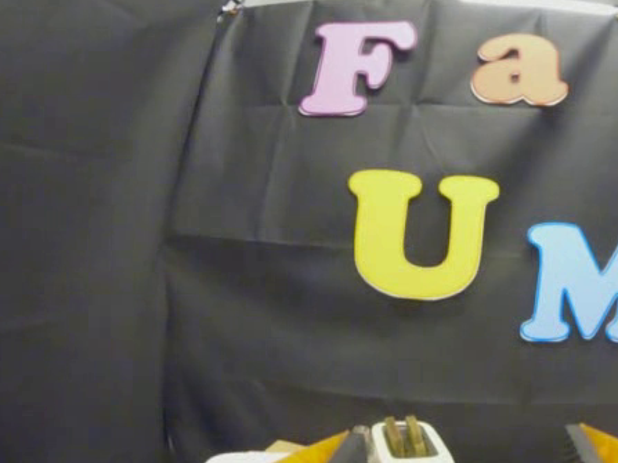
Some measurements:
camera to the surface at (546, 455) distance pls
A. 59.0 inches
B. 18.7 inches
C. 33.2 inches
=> C
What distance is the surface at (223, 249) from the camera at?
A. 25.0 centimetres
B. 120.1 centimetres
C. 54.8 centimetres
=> B
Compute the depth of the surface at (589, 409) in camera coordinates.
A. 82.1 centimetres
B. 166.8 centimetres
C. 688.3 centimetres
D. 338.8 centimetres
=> A
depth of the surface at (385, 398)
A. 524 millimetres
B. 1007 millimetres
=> B
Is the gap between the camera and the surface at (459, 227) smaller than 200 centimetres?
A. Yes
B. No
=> A
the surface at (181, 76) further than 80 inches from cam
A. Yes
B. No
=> B
